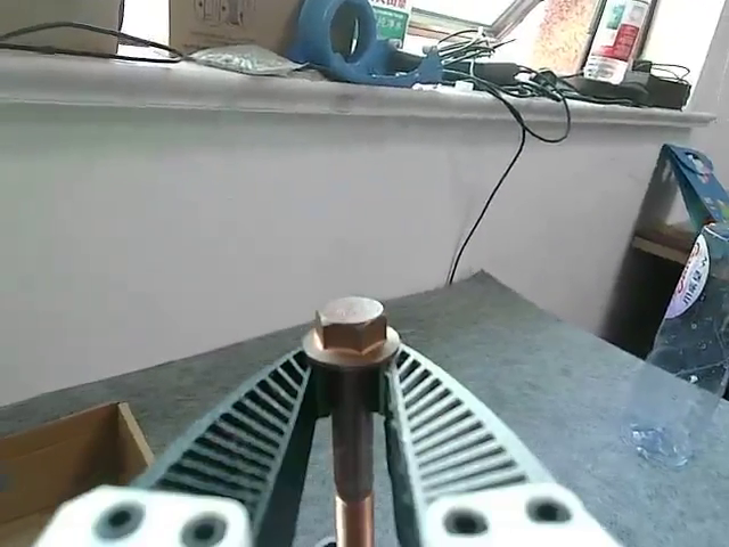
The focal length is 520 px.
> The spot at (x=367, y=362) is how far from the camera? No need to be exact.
roughly 11 centimetres
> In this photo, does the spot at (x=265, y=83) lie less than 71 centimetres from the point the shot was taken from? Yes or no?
yes
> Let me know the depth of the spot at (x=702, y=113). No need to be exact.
roughly 89 centimetres
